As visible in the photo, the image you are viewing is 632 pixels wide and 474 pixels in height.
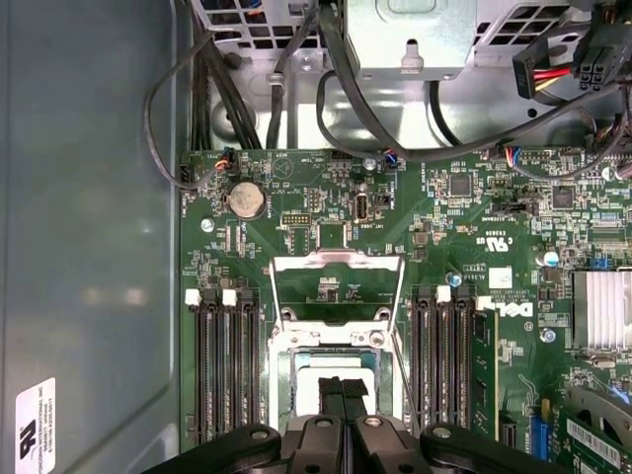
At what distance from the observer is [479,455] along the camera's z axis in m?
0.091

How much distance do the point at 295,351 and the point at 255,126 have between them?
0.456 feet

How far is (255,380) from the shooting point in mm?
224

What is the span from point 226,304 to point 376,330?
8.4 centimetres

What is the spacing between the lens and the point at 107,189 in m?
0.158

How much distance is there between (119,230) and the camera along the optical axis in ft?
0.554

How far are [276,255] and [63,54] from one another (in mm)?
136

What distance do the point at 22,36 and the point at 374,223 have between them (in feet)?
0.562

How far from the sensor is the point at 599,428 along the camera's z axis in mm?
173

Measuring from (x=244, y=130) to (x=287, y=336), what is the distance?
0.126 metres

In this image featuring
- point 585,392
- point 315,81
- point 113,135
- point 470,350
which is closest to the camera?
point 113,135

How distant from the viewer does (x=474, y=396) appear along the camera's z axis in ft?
0.696

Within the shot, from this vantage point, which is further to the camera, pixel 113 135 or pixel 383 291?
pixel 383 291

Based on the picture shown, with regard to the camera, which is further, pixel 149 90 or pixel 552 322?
pixel 552 322

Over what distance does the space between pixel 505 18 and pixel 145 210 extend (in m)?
0.210

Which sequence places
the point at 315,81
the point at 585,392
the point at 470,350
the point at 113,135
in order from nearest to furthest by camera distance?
the point at 113,135 < the point at 585,392 < the point at 470,350 < the point at 315,81

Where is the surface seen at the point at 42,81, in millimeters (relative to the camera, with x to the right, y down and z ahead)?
(-86, -50, 121)

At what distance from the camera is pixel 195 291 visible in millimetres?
210

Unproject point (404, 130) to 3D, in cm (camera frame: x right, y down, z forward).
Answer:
(5.4, -6.8, 23.9)

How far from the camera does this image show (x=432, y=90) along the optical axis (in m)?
0.232

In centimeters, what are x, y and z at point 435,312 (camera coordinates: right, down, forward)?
(6.7, 4.0, 21.8)

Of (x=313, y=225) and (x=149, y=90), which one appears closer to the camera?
(x=149, y=90)

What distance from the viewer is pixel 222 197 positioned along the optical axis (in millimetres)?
223
